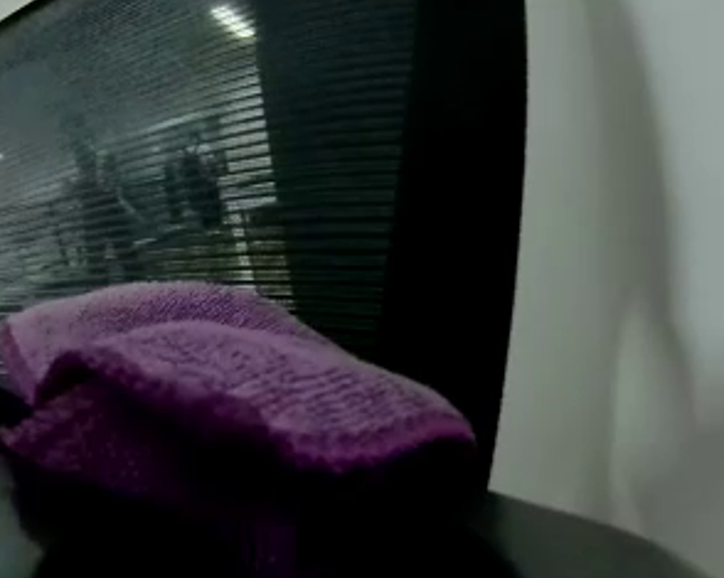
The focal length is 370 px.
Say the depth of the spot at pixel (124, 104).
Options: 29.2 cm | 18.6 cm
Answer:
18.6 cm
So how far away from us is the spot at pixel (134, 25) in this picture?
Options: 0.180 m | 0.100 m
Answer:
0.180 m
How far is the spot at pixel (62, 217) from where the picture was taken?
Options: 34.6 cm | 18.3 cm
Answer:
18.3 cm
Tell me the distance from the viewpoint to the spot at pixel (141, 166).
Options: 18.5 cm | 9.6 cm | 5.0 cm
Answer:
18.5 cm
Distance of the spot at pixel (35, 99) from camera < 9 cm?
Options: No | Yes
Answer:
No
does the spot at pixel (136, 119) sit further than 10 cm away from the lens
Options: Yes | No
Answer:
Yes
